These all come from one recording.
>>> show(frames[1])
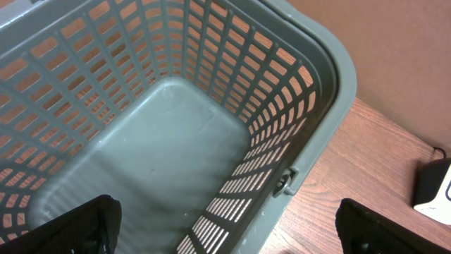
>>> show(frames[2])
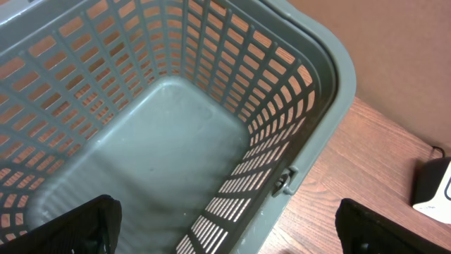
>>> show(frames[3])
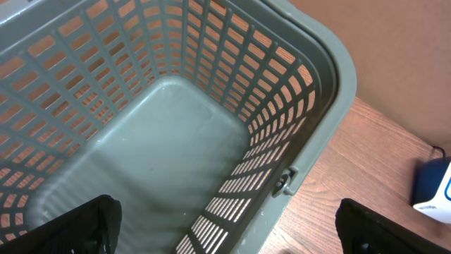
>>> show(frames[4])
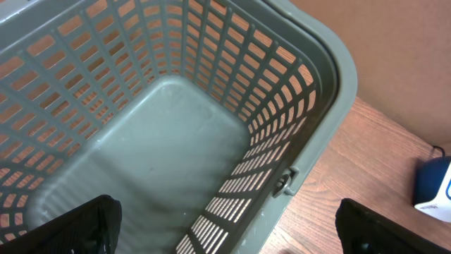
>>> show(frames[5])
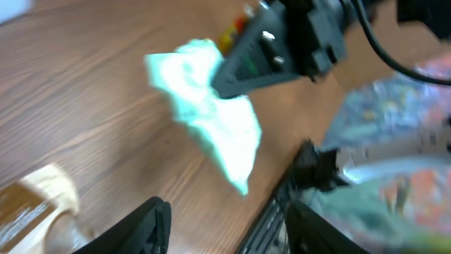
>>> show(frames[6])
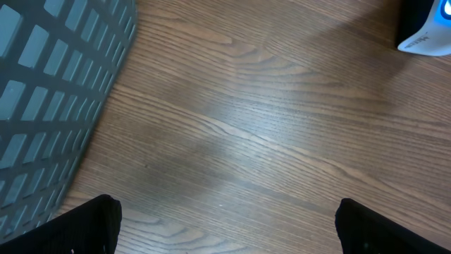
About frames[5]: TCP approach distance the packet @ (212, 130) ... 0.078 metres
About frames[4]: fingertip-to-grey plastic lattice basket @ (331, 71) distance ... 0.185 metres
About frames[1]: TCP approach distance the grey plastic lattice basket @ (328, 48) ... 0.173 metres
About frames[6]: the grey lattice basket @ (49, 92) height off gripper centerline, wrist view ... up by 0.020 metres
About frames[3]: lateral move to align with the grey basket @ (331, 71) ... right by 0.107 metres
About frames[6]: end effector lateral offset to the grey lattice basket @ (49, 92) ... left by 0.134 metres
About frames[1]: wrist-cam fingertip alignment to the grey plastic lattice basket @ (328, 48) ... right by 0.105 metres, up by 0.042 metres
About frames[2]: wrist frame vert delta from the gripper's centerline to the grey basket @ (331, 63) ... up by 0.028 metres
